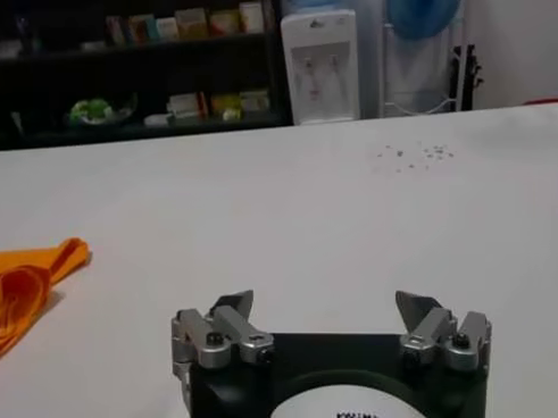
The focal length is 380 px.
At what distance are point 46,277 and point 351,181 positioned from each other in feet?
1.16

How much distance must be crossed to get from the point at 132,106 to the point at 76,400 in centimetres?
199.5

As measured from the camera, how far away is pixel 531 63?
5.586ft

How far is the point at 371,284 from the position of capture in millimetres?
328

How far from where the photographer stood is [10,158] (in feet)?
2.51

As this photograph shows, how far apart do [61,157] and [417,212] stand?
2.150 feet

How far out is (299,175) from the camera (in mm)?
520

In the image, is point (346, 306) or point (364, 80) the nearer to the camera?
point (346, 306)

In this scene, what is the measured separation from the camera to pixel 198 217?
0.47 metres

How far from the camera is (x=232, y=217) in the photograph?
45.9cm

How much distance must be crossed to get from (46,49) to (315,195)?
2006mm

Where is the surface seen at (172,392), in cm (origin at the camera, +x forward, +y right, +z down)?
(27.3, -7.6, 13.2)

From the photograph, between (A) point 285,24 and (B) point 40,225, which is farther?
(A) point 285,24

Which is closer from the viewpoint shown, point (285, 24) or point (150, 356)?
point (150, 356)

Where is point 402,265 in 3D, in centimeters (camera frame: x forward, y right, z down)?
(34.1, 11.6, 5.2)

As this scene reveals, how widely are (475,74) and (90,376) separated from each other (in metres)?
1.92

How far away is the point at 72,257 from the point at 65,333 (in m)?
0.11

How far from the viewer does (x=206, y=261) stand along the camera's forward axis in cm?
39.4

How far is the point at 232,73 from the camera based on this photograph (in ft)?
6.45

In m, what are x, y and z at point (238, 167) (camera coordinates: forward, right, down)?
(0.572, -0.060, -0.062)

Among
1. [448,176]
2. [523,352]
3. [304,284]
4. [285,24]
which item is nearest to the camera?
[523,352]

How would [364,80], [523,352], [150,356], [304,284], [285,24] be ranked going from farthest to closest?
[364,80] > [285,24] > [304,284] > [150,356] > [523,352]

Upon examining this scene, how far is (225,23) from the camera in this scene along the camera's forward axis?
5.772 feet
